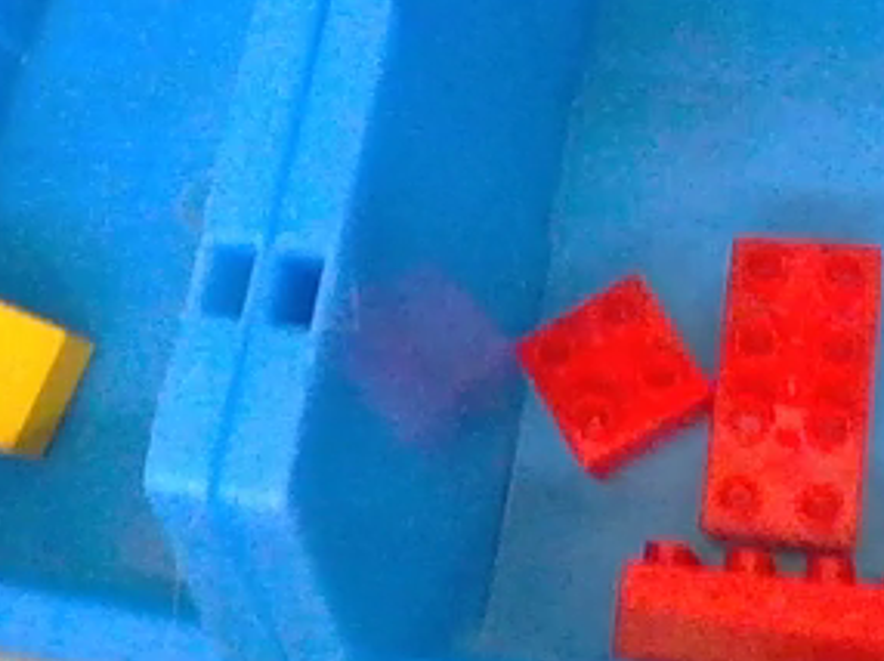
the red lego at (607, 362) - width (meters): 0.030
